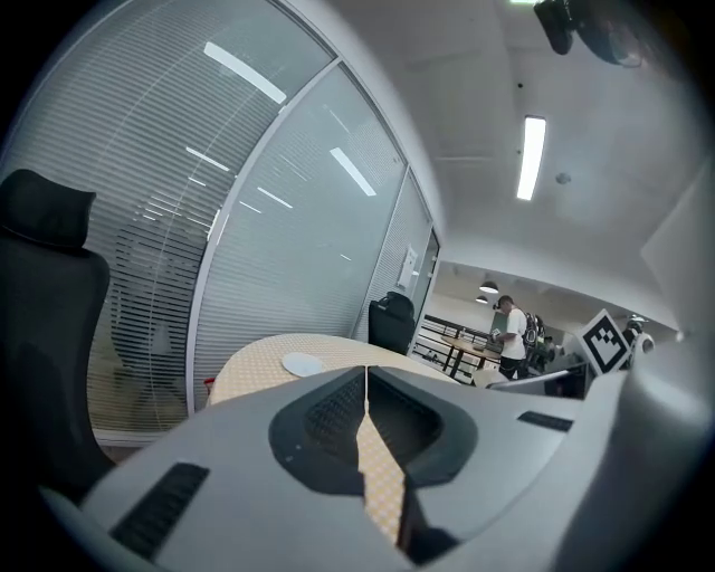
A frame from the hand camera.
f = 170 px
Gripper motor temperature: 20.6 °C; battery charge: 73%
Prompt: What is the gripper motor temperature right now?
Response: The gripper motor temperature is 20.6 °C.

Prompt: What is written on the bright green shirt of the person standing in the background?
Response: The shirt is white, not green.

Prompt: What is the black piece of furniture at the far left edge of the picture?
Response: An office chair

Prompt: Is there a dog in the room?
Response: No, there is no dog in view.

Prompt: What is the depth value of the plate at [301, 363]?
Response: Approximately 0.517m

